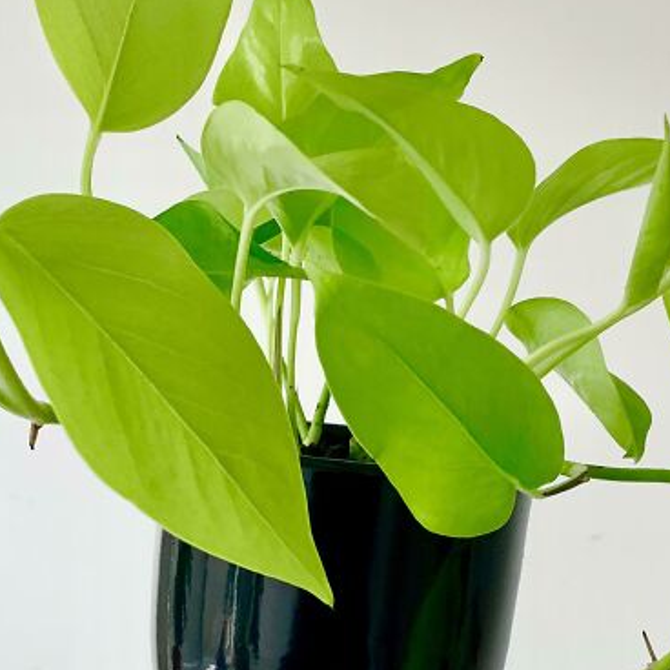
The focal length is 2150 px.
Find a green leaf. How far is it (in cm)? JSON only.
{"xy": [155, 377], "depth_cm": 58.7}
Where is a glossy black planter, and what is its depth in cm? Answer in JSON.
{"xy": [337, 661], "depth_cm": 73.5}
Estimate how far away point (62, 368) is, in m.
0.580
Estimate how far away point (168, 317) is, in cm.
58.9
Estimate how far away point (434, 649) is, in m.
0.744
